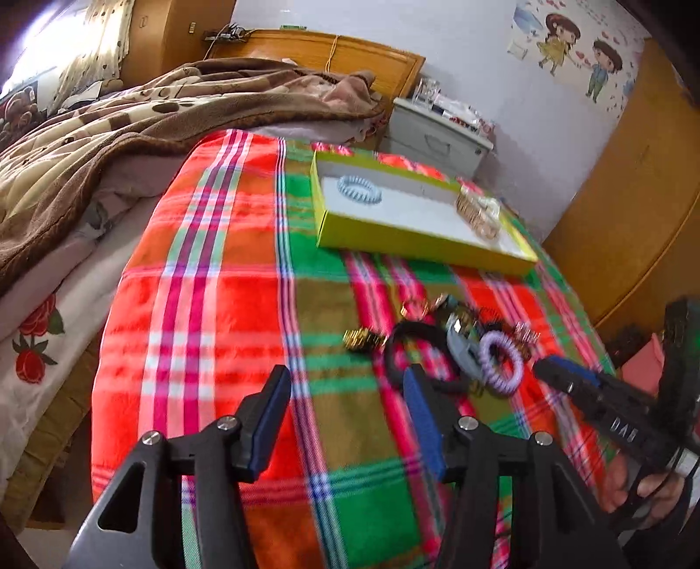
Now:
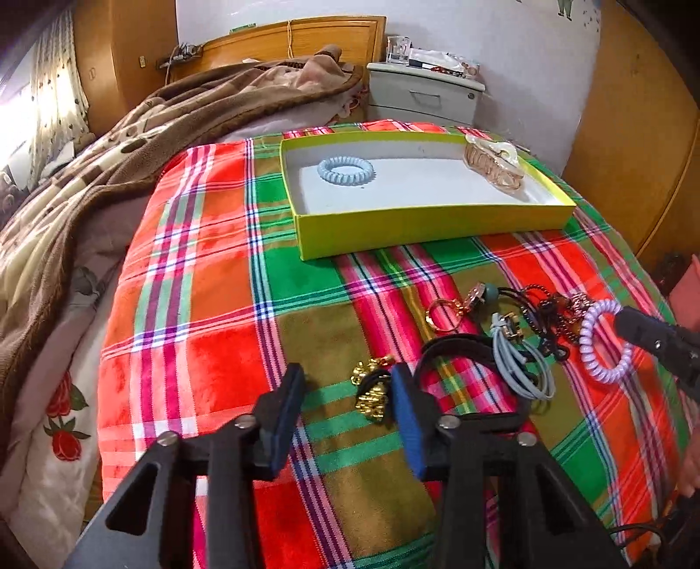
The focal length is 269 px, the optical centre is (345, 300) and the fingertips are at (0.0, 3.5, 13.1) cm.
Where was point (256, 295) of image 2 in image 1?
[279, 259]
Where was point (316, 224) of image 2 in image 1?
[334, 222]
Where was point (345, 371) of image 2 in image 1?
[338, 327]
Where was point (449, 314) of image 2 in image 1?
[418, 309]
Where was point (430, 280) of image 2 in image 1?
[408, 284]
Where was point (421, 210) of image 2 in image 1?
[412, 233]
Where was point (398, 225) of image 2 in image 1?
[393, 240]
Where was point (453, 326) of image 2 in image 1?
[419, 317]
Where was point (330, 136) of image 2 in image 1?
[351, 158]
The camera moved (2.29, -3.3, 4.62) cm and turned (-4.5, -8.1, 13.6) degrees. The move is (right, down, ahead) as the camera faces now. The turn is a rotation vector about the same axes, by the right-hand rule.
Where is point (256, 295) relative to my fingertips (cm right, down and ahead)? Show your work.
In image 1: (279, 259)
Lens distortion: small
With the camera's turn undone = (279, 259) rotated by (4.5, 8.1, -13.6) degrees = (307, 251)
Disparity in x = 307 − 256 = 51 px
Pixels from centre = 307 − 345 = -38 px
Depth = (focal length × move right − pixels from centre × move ahead) / disparity = (269 × 2.29 − (-38) × 4.62) / 51 = (616.01 − (-175.56)) / 51 = 791.57 / 51 = 15.5 cm
Right of the camera ≈ -5.4 cm
Down from the camera ≈ -0.3 cm
Offset = (right, down, depth) − fingertips = (-5.4, -0.3, 15.5) − (0.0, 3.5, 13.1) = (-5.4, -3.8, 2.4) cm
Would the fingertips close on that exact spot? no
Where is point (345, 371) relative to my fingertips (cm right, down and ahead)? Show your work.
In image 1: (338, 327)
Lens distortion: small
With the camera's turn undone = (338, 327) rotated by (4.5, 8.1, -13.6) degrees = (380, 302)
Disparity in y = 302 − 371 = -69 px
Pixels from centre = 302 − 300 = 2 px
Depth = (focal length × move down − pixels from centre × move ahead) / disparity = (269 × (-3.3) − 2 × 4.62) / (-69) = (-887.7 − 9.24) / (-69) = -896.94 / (-69) = 13.0 cm
Right of the camera = (x − centre x) × depth / focal length = (345 − 345) × 13.0 / 269 = 0.0 cm
Down from the camera = (y − centre y) × depth / focal length = (371 − 300) × 13.0 / 269 = 3.4 cm
Offset = (right, down, depth) − fingertips = (0.0, 3.4, 13.0) − (0.0, 3.5, 13.1) = (0.0, -0.1, -0.1) cm
Would the fingertips close on that exact spot? yes
